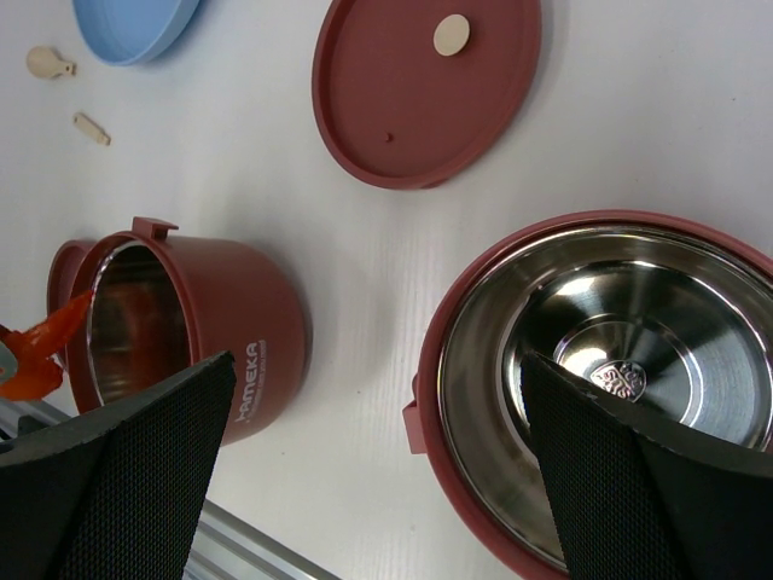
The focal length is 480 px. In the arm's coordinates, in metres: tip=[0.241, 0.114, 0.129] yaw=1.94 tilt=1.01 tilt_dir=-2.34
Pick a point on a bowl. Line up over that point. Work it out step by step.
Bowl: at (650, 305)
Going straight down, the gripper lands at: (465, 340)
Offset right in the picture ≈ 0.069 m
Offset up in the picture ≈ 0.016 m
Picture right, in the arm's axes = (cos(yaw), sin(yaw)) = (cos(1.94), sin(1.94)) = (-0.361, 0.933)
Picture up, in the arm's axes = (-sin(yaw), cos(yaw)) = (-0.933, -0.361)
Move = offset right · picture right + offset up · picture up = 0.069 · (-0.361, 0.933) + 0.016 · (-0.933, -0.361) = (-0.040, 0.059) m
Target = tip + move = (0.241, 0.114) + (-0.040, 0.059) = (0.201, 0.173) m
Distance to move = √((-0.040)² + 0.059²) = 0.071 m
Lined up already (within 0.02 m)? 0.071 ≥ 0.02, so no
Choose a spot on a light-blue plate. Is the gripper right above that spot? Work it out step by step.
Light-blue plate: at (127, 33)
Going straight down, the gripper lands at: (465, 340)
Offset right in the picture ≈ -0.345 m
Offset up in the picture ≈ 0.255 m
Picture right, in the arm's axes = (cos(yaw), sin(yaw)) = (cos(1.94), sin(1.94)) = (-0.361, 0.933)
Picture up, in the arm's axes = (-sin(yaw), cos(yaw)) = (-0.933, -0.361)
Move = offset right · picture right + offset up · picture up = -0.345 · (-0.361, 0.933) + 0.255 · (-0.933, -0.361) = (-0.113, -0.414) m
Target = tip + move = (0.241, 0.114) + (-0.113, -0.414) = (0.128, -0.300) m
Distance to move = √((-0.113)² + (-0.414)²) = 0.429 m
Lined up (within 0.02 m)? 0.429 ≥ 0.02, so no
